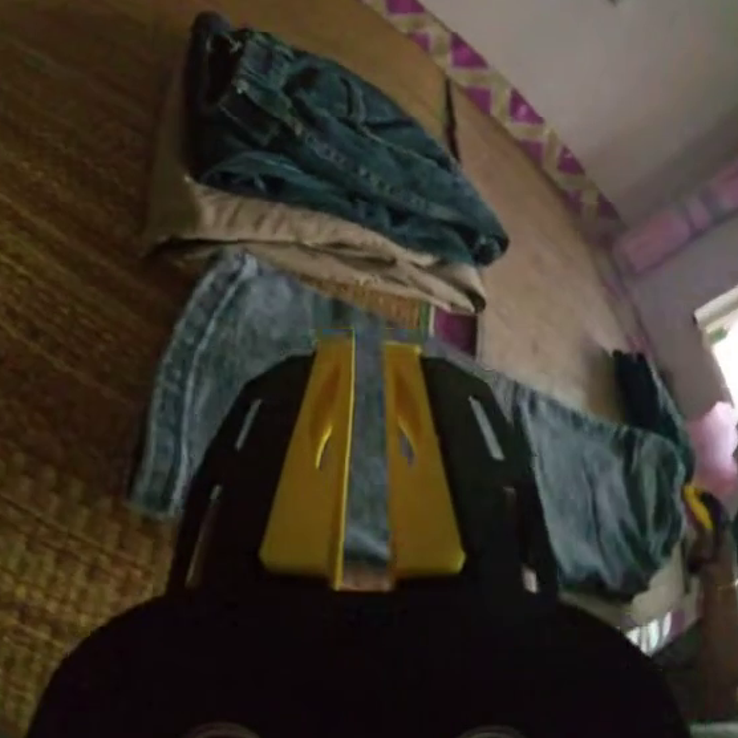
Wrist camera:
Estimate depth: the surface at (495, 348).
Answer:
50.3cm.
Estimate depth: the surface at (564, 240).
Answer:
109.9cm.
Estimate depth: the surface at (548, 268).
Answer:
83.7cm.
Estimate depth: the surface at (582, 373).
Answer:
69.0cm.
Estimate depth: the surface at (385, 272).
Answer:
36.5cm.
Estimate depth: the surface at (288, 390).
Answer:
9.9cm.
